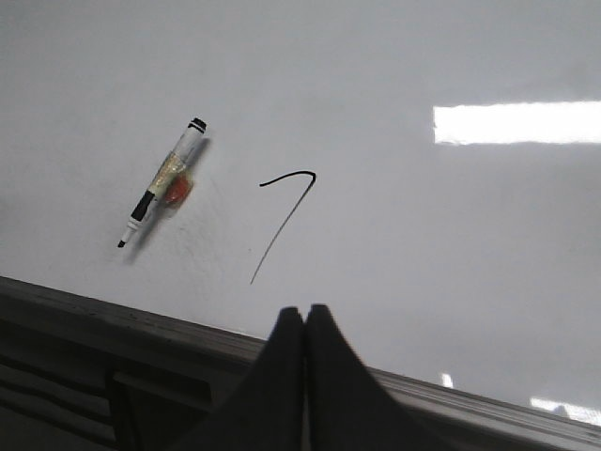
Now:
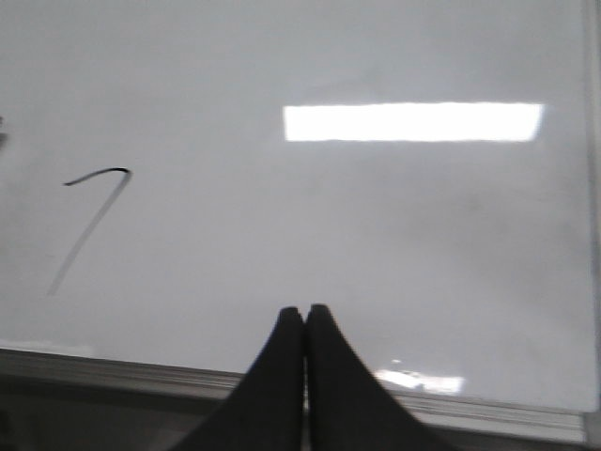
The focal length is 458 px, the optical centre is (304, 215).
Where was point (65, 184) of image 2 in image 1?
[260, 185]
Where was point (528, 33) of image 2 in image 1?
out of view
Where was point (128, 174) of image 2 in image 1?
[313, 177]
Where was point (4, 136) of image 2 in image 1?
[207, 141]
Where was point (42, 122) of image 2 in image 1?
[240, 130]
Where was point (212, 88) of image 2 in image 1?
[393, 93]
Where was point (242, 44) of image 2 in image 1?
[424, 48]
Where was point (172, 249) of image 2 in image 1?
[352, 248]
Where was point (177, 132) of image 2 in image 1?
[358, 137]
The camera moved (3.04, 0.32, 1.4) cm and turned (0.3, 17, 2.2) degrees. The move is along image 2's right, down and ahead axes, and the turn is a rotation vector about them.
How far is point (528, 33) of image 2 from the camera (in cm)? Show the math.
Same point in image 1: out of view, so can't triangulate
Estimated depth: about 36.0 cm
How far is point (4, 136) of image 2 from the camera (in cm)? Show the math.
Same point in image 1: (207, 141)
Lens distortion: small
Corrected for the turn = (207, 141) rotated by (-0.3, -17, -2.2) degrees = (48, 142)
Disparity in x = 48 - 4 = 44 px
Pixels from centre = 48 - 304 = -256 px
Depth = (focal length * move right - pixels from centre * move ahead) / disparity = (458 * 3.04 - (-256) * 1.4) / 44 = (1392.32 - (-358.4)) / 44 = 1750.72 / 44 = 39.8 cm
